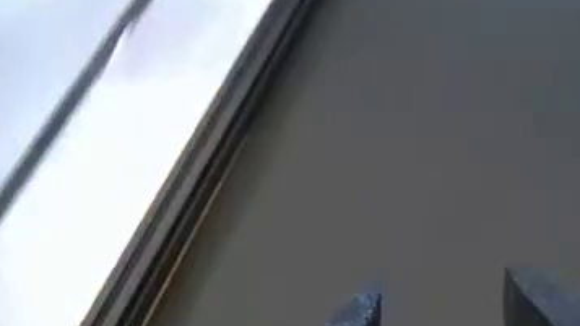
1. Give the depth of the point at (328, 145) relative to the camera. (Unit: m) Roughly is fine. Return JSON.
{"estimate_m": 0.31}
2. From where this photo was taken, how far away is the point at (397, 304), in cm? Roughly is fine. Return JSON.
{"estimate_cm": 25}
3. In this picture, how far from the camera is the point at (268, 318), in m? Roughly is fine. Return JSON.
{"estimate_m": 0.27}
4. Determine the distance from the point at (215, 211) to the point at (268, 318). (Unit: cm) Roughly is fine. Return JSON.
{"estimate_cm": 7}
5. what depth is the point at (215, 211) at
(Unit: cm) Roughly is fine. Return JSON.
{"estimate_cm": 31}
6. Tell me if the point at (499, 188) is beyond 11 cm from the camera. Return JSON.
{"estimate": true}
